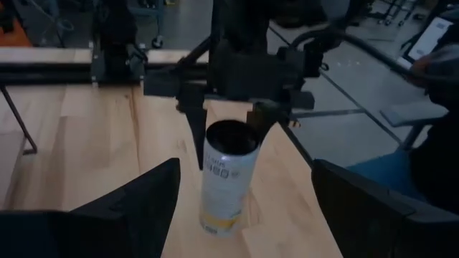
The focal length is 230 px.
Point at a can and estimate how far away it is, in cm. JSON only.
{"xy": [232, 142], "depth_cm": 23.7}
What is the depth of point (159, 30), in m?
2.907
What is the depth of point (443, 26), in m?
2.900
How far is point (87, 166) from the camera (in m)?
0.397
